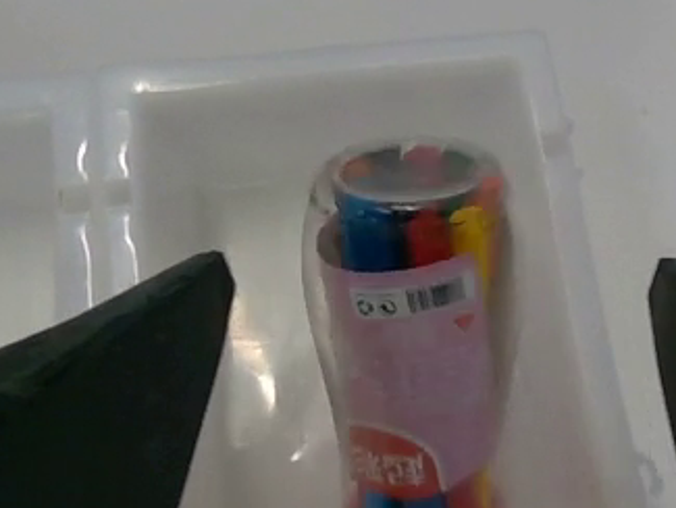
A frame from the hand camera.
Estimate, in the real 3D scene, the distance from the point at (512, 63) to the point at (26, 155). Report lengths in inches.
5.1
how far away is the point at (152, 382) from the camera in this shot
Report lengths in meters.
0.125
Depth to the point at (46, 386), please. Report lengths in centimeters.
9.6
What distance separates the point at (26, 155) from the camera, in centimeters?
22.6
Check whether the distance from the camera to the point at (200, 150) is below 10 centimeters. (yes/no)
no
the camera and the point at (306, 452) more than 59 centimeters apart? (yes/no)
no
